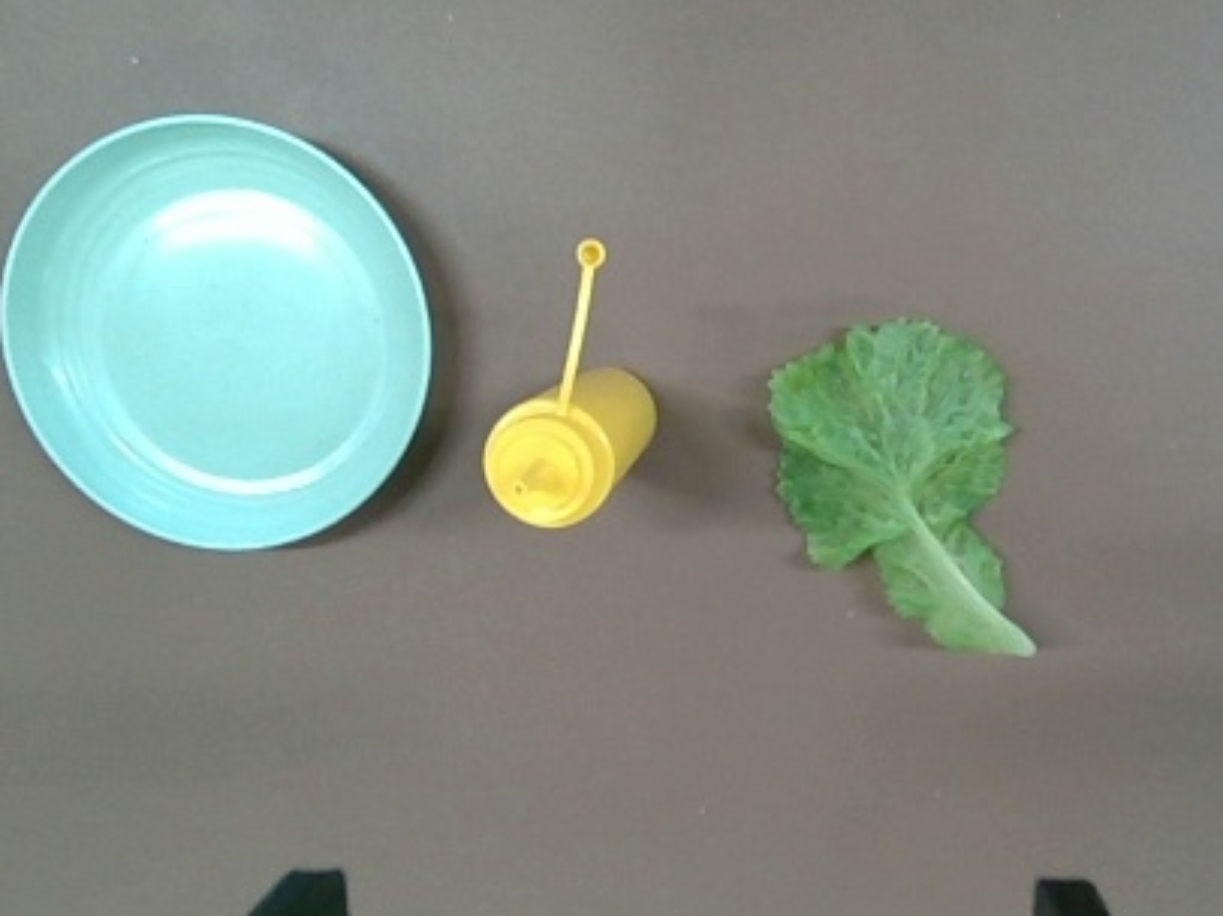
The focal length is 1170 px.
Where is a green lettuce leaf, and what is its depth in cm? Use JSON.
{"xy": [887, 417], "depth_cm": 54.3}
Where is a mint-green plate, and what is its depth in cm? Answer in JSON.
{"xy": [212, 296], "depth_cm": 54.7}
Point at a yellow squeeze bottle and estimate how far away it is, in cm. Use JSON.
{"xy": [561, 447], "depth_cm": 41.1}
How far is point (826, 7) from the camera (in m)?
0.527
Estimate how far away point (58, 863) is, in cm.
60.6
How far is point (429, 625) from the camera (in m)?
0.581
